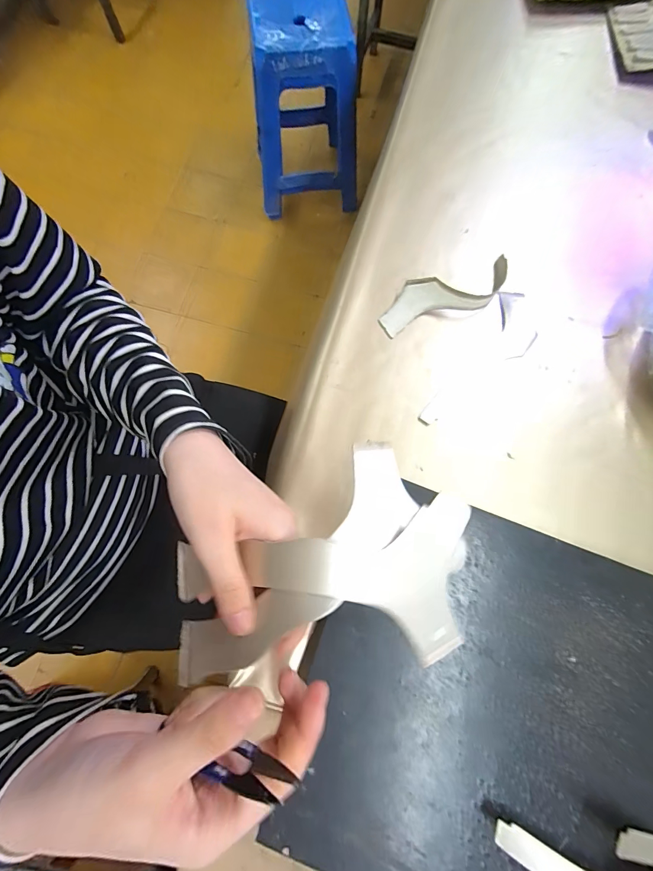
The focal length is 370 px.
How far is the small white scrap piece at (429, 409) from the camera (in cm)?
38.8
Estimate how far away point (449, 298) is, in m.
0.40
